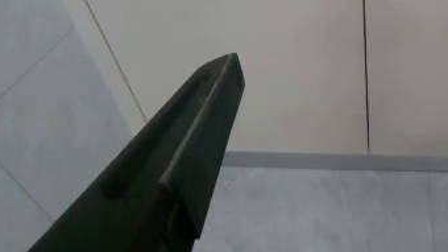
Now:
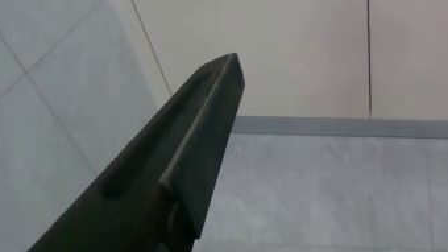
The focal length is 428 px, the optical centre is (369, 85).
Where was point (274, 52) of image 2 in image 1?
[261, 86]
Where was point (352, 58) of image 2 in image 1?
[348, 93]
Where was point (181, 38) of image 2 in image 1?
[158, 72]
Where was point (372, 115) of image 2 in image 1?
[370, 150]
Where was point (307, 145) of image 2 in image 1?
[301, 179]
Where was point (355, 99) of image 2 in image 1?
[351, 135]
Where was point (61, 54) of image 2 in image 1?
[15, 100]
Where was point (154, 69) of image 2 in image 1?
[131, 103]
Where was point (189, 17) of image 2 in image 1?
[165, 50]
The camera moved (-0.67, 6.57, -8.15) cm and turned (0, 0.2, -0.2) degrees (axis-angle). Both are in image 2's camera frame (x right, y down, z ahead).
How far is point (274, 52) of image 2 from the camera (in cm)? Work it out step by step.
Same point in image 1: (261, 86)
Lens distortion: small
Corrected for the turn = (261, 86) rotated by (0, -0.2, 0.2) degrees = (259, 86)
Parallax in y = 86 - 52 = 34 px
Pixels from centre = 86 - 85 = 1 px
Depth = (focal length · move down - pixels from centre · move ahead) / parallax = (428 · 6.57 - 1 · (-8.15)) / 34 = (2811.96 - (-8.15)) / 34 = 2820.11 / 34 = 82.9 cm
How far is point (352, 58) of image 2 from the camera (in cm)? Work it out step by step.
Same point in image 1: (348, 93)
Lens distortion: small
Corrected for the turn = (348, 93) rotated by (0, -0.2, 0.2) degrees = (346, 93)
Parallax in y = 93 - 58 = 35 px
Pixels from centre = 93 - 85 = 8 px
Depth = (focal length · move down - pixels from centre · move ahead) / parallax = (428 · 6.57 - 8 · (-8.15)) / 35 = (2811.96 - (-65.2)) / 35 = 2877.16 / 35 = 82.2 cm
